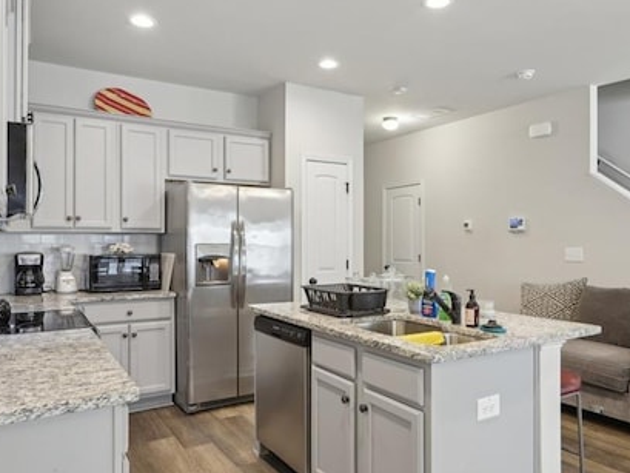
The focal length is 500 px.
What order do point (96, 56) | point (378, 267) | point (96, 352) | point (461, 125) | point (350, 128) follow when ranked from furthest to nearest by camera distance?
point (378, 267)
point (461, 125)
point (350, 128)
point (96, 56)
point (96, 352)

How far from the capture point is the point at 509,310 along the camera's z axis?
5.19m

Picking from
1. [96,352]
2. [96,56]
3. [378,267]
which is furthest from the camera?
[378,267]

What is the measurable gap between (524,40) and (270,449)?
318 cm

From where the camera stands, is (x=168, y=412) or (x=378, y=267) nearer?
(x=168, y=412)

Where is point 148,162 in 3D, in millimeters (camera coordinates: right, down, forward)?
(-1369, -610, 4171)

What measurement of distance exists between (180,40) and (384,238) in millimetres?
4164

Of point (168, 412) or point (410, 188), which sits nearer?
point (168, 412)

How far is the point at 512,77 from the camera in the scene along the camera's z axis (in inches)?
169

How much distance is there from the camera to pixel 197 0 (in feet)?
9.64

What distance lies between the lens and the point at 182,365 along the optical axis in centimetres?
399

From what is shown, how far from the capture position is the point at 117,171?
4.05 metres

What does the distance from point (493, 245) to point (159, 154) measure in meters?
3.52

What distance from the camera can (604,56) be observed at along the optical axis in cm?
379

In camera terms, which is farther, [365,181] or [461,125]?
[365,181]

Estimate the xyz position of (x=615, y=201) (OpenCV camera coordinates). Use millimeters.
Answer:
(2629, -311, 4373)

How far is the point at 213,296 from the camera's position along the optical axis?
13.1 feet

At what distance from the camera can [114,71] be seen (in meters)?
4.21

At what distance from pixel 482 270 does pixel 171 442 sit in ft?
12.0

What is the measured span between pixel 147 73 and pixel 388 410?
347 cm

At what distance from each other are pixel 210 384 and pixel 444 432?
8.24 ft

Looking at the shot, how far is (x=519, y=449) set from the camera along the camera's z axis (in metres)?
2.09

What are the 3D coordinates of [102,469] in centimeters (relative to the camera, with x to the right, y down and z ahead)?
(-57, 62, 136)
